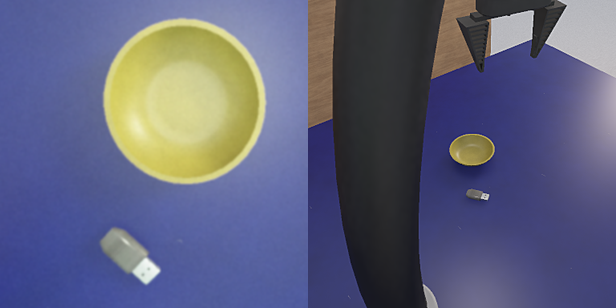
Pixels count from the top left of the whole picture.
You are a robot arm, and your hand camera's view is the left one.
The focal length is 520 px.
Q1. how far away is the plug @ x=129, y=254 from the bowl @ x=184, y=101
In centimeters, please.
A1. 9.6 centimeters

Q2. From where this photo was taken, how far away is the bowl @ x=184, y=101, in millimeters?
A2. 297 millimeters

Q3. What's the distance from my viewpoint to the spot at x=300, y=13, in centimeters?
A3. 28.5 centimeters

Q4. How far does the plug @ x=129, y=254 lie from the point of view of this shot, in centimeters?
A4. 31.2 centimeters

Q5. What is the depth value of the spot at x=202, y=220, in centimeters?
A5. 31.0 centimeters

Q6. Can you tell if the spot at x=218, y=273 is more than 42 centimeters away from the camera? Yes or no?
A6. no

